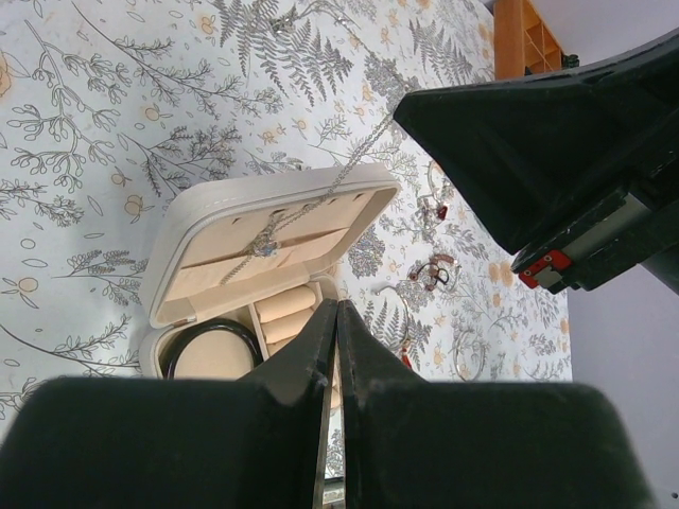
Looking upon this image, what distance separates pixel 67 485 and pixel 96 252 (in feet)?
0.836

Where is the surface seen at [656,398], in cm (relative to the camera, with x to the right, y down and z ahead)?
(54.6, 24.0, 70.7)

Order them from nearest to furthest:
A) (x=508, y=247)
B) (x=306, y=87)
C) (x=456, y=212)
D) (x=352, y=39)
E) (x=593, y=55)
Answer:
1. (x=508, y=247)
2. (x=306, y=87)
3. (x=352, y=39)
4. (x=456, y=212)
5. (x=593, y=55)

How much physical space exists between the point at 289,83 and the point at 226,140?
0.095 meters

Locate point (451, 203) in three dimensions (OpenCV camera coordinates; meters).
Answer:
(0.142, -0.074, 0.533)

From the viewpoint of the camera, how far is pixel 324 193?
21.9 cm

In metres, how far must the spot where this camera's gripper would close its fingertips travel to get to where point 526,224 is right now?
0.083

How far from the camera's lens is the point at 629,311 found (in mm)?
755

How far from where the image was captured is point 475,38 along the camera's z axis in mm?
654

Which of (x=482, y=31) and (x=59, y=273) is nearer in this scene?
(x=59, y=273)

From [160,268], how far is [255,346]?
12.0cm

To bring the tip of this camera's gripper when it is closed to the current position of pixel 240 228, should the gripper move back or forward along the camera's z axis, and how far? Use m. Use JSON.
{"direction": "forward", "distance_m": 0.076}

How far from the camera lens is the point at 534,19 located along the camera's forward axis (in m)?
0.740

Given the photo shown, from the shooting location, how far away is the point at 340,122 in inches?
16.18

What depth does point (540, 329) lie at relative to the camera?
0.671 metres

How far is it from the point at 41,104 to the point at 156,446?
28.4cm

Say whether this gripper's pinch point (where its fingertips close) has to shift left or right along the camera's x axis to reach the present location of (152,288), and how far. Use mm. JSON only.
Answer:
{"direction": "left", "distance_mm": 94}

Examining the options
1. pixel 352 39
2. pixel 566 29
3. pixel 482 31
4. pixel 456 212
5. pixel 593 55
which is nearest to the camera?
pixel 352 39

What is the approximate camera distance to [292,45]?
14.99 inches

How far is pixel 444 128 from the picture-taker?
0.169 metres

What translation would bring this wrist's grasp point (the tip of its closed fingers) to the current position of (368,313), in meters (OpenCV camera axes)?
(0.030, 0.033, 0.253)

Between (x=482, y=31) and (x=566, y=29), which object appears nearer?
(x=482, y=31)

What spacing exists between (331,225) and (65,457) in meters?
0.269

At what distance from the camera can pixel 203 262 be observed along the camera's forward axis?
0.233 m

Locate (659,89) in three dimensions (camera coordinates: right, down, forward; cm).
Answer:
(9.2, -4.9, 11.8)

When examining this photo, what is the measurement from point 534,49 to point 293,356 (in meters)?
0.799

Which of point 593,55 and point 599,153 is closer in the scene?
point 599,153
